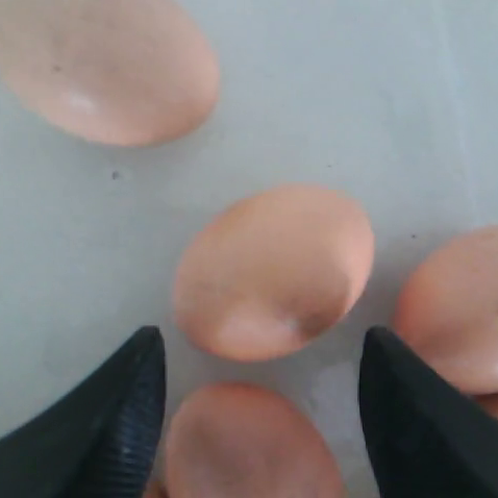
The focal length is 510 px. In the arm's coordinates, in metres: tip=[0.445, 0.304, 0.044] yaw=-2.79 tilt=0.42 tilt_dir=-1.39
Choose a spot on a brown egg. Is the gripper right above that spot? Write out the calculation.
Brown egg: at (495, 309)
Spot straight below the gripper: (264, 360)
Gap right in the picture ≈ 0.056 m
Gap up in the picture ≈ 0.013 m
Picture right, in the arm's axes = (cos(yaw), sin(yaw)) = (cos(-2.79), sin(-2.79)) = (-0.939, -0.344)
Picture up, in the arm's axes = (-sin(yaw), cos(yaw)) = (0.344, -0.939)
Move = gap right · picture right + gap up · picture up = 0.056 · (-0.939, -0.344) + 0.013 · (0.344, -0.939) = (-0.048, -0.031) m
New position = tip + move = (0.445, 0.304) + (-0.048, -0.031) = (0.397, 0.273) m
Length of the move = √((-0.048)² + (-0.031)²) = 0.057 m
Lined up (within 0.02 m)? 0.057 ≥ 0.02, so no
